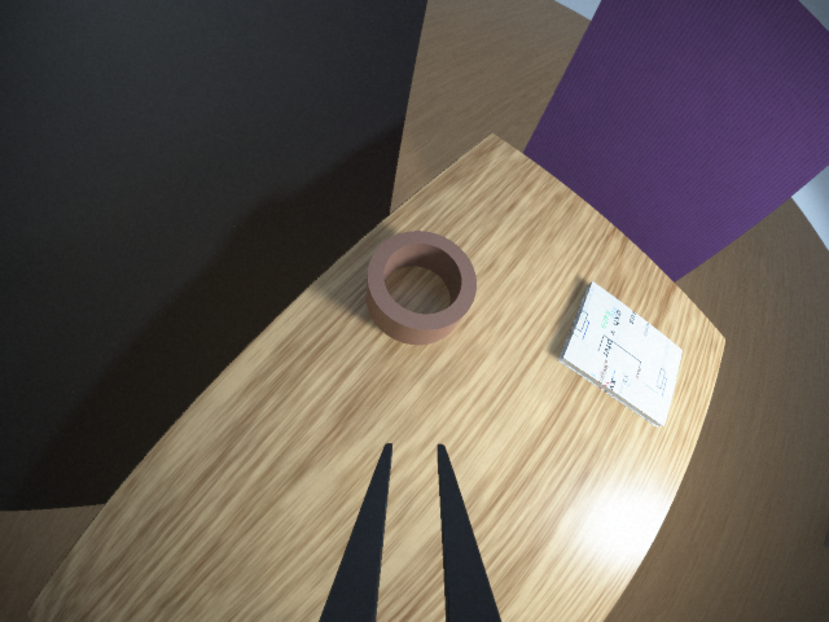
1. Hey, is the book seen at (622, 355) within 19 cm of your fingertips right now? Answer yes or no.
No.
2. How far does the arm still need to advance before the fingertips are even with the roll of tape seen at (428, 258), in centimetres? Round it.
About 27 cm along the axis.
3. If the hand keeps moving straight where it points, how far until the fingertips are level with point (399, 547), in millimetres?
Approx. 101 mm.
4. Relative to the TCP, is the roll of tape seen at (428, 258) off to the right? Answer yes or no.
Yes.
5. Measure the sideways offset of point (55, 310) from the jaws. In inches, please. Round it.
15 in to the left, approximately.
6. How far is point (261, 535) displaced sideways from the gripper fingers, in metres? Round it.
Around 0.15 m to the left.
